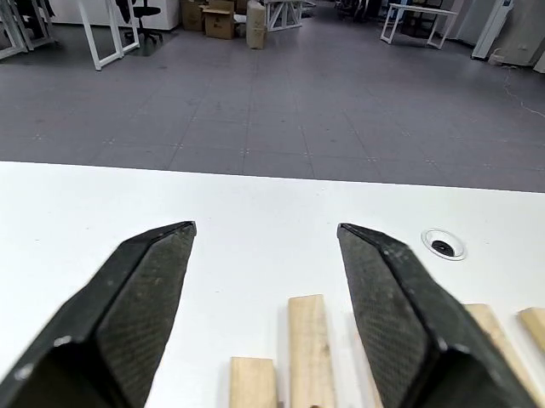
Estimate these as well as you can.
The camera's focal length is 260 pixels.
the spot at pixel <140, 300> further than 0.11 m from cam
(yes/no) No
